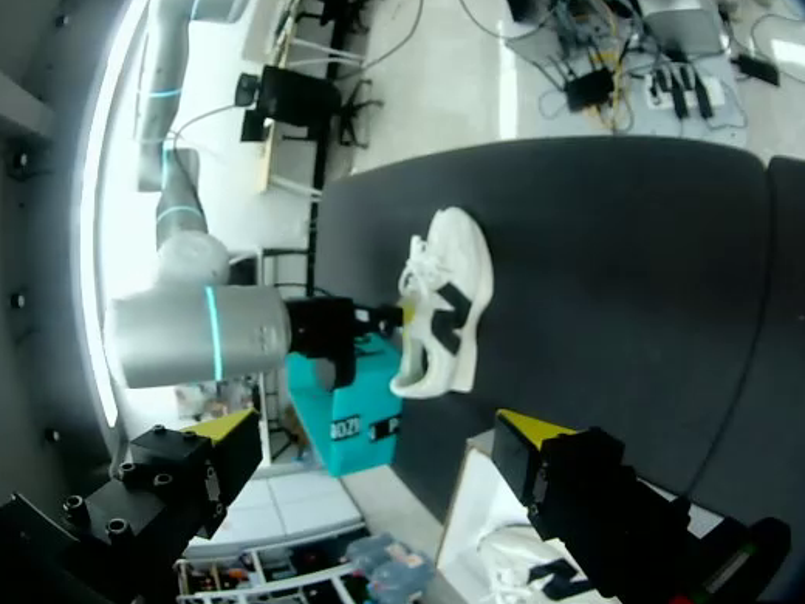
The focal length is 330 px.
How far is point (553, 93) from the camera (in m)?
0.93
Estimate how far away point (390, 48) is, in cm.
206.7
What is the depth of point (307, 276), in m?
3.48
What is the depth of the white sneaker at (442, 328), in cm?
47.9
